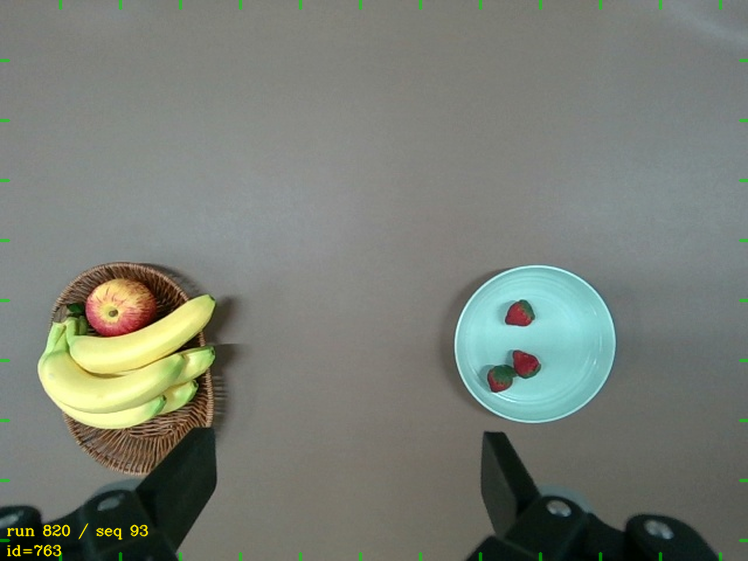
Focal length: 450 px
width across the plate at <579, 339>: 19.7 cm
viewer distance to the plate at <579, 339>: 57.6 cm
